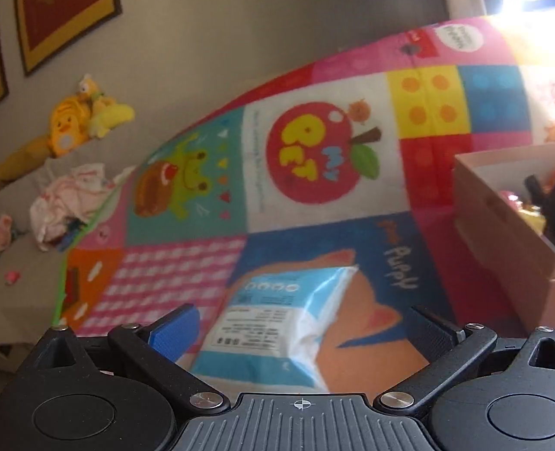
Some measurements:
What is the distance between the camera and the spot at (64,71) in millimeters? Tell me briefly. That's 1176mm.
how far away is the spot at (397,9) from the camera in this shot
[millimeters] Tell me briefly. It's 806mm away.
Could you estimate how far the spot at (354,112) is from the camera in millimeters? Tell me briefly. Roughly 376mm from the viewpoint.
